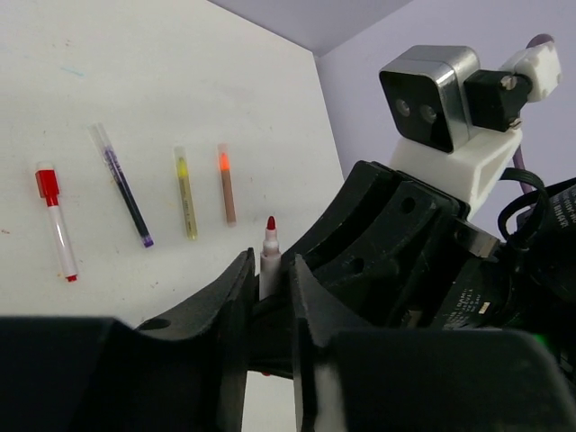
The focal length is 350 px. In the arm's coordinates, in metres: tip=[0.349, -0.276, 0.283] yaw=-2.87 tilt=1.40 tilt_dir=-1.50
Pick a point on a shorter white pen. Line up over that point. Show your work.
Shorter white pen: pixel (271, 256)
Where the gripper would land: (272, 260)
Error right in the image ≈ -0.002 m
Error up in the image ≈ 0.001 m
Image right, in the arm's axes = (cos(yaw), sin(yaw)) = (cos(-2.87), sin(-2.87)) = (-0.963, -0.268)
Image up, in the arm's axes = (-sin(yaw), cos(yaw)) = (0.268, -0.963)
Move = error right × image right + error up × image up = -0.002 × (-0.963, -0.268) + 0.001 × (0.268, -0.963) = (0.002, 0.000) m
New position = tip + move = (0.349, -0.276) + (0.002, 0.000) = (0.351, -0.276) m
Distance to move = √(0.002² + 0.000²) = 0.002 m
Lined up before the move (within 0.02 m)? 0.002 < 0.02, so yes
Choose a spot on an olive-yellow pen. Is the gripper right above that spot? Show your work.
Olive-yellow pen: pixel (178, 152)
Where the gripper would land: (272, 260)
Error right in the image ≈ 0.090 m (measured parallel to the ground, though from here the point appears left of the landing spot)
Error up in the image ≈ 0.215 m
Image right, in the arm's axes = (cos(yaw), sin(yaw)) = (cos(-2.87), sin(-2.87)) = (-0.963, -0.268)
Image up, in the arm's axes = (-sin(yaw), cos(yaw)) = (0.268, -0.963)
Move = error right × image right + error up × image up = 0.090 × (-0.963, -0.268) + 0.215 × (0.268, -0.963) = (-0.029, -0.231) m
New position = tip + move = (0.349, -0.276) + (-0.029, -0.231) = (0.320, -0.507) m
Distance to move = √((-0.029)² + (-0.231)²) = 0.233 m
Lined up (within 0.02 m)? 0.233 ≥ 0.02, so no
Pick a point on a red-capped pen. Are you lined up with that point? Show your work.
Red-capped pen: pixel (47, 180)
Where the gripper would land: (272, 260)
Error right in the image ≈ -0.037 m
Error up in the image ≈ 0.115 m
Image right, in the arm's axes = (cos(yaw), sin(yaw)) = (cos(-2.87), sin(-2.87)) = (-0.963, -0.268)
Image up, in the arm's axes = (-sin(yaw), cos(yaw)) = (0.268, -0.963)
Move = error right × image right + error up × image up = -0.037 × (-0.963, -0.268) + 0.115 × (0.268, -0.963) = (0.066, -0.101) m
New position = tip + move = (0.349, -0.276) + (0.066, -0.101) = (0.415, -0.377) m
Distance to move = √(0.066² + (-0.101)²) = 0.121 m
Lined up (within 0.02 m)? 0.121 ≥ 0.02, so no
